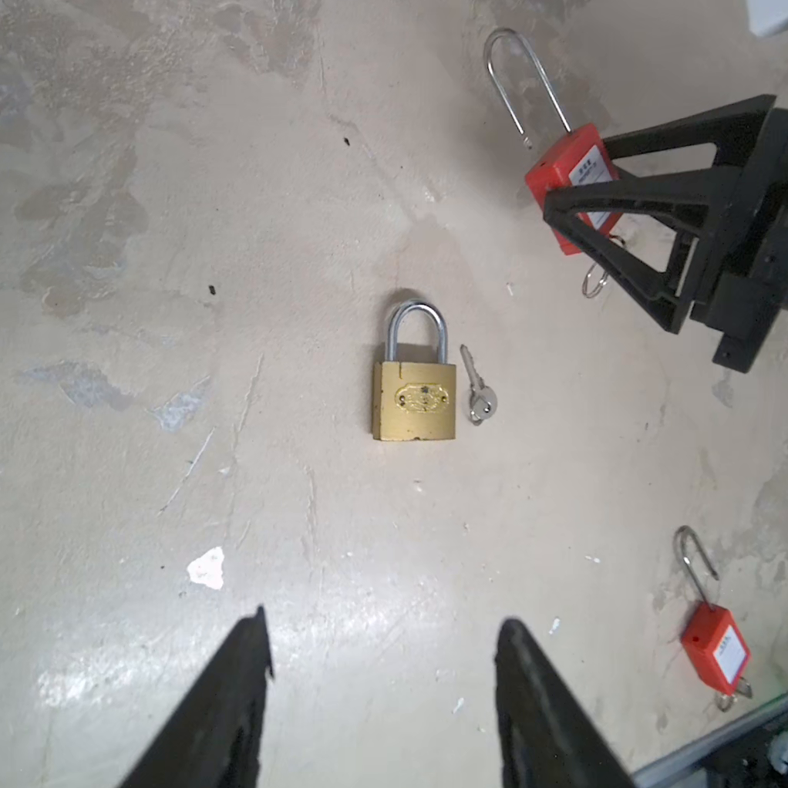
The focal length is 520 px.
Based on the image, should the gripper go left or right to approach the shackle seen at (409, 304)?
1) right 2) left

1) right

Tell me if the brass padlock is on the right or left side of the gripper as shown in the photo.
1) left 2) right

2) right

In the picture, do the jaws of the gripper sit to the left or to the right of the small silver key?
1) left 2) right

1) left

